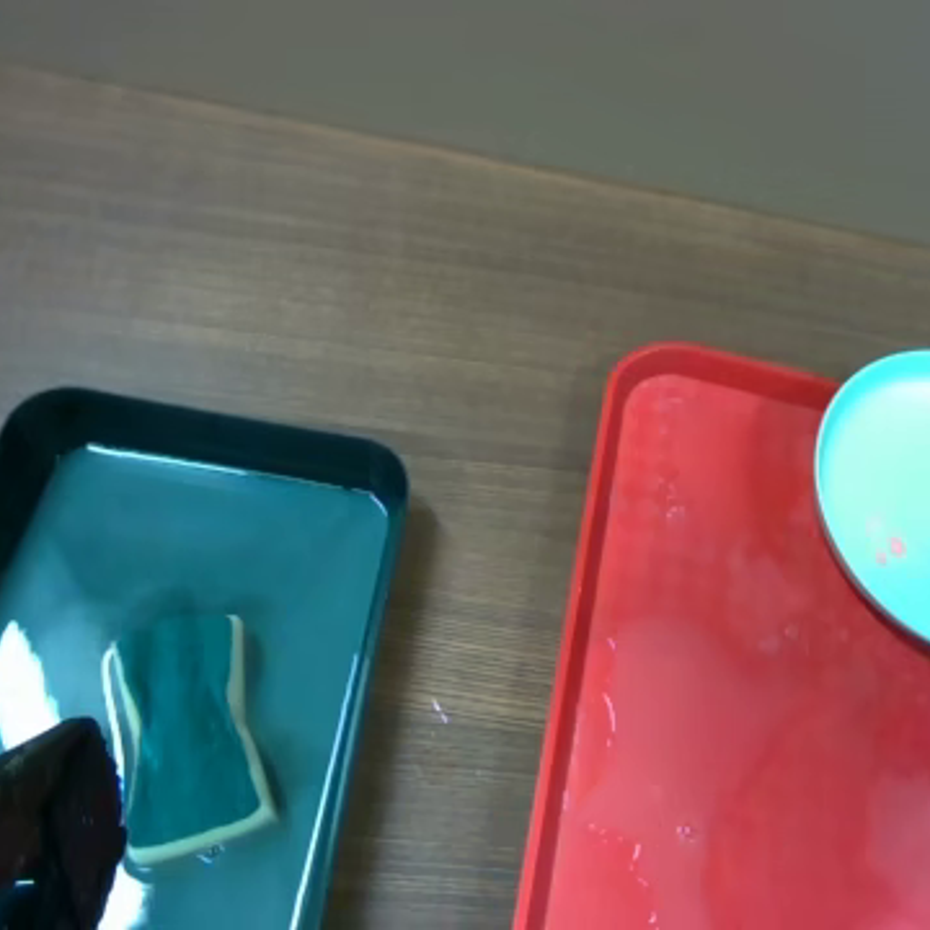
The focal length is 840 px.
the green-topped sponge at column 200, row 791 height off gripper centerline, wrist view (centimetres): 18.4 down
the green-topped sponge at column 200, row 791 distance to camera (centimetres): 32.4
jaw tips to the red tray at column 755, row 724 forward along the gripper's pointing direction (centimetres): 23.6
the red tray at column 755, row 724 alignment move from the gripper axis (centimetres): 10.6 right, then 21.6 down
